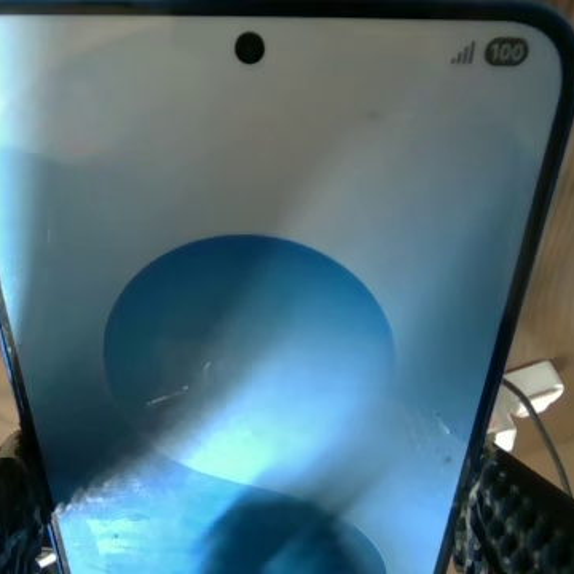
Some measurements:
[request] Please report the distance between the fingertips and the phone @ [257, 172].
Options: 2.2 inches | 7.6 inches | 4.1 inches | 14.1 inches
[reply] 2.2 inches
